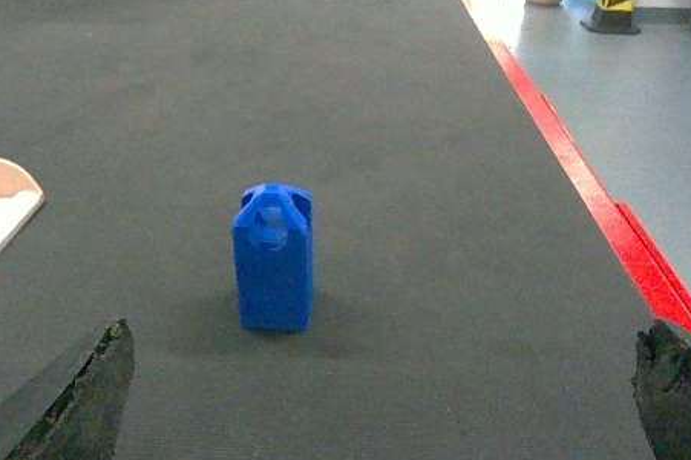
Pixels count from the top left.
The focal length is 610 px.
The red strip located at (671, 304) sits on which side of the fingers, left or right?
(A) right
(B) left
A
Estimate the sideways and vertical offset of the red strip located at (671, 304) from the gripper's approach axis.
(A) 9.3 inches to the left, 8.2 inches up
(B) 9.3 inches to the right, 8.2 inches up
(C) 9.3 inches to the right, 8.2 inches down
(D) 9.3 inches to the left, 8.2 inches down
C
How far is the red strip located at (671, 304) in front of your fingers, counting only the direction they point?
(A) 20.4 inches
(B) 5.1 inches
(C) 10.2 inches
C
